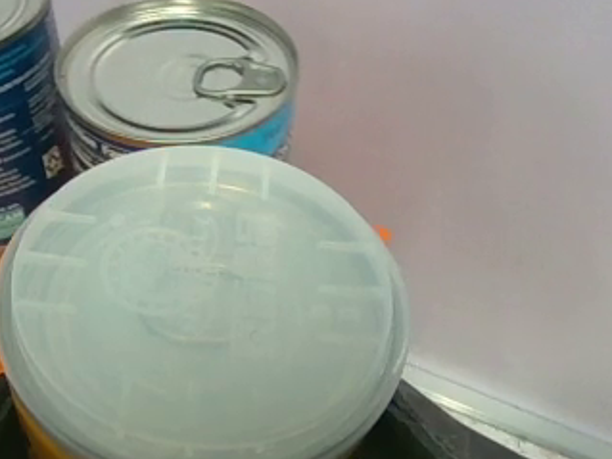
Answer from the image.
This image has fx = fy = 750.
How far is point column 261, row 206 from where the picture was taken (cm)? Depth: 12 centimetres.
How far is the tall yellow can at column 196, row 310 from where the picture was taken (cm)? Depth: 11 centimetres.
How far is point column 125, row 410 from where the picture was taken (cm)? Depth: 10 centimetres.
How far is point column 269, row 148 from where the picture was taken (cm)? Depth: 25 centimetres.
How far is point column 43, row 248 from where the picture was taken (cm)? Depth: 11 centimetres.
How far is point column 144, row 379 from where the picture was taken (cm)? Depth: 10 centimetres.
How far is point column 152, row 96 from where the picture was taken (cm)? 25 centimetres, roughly.
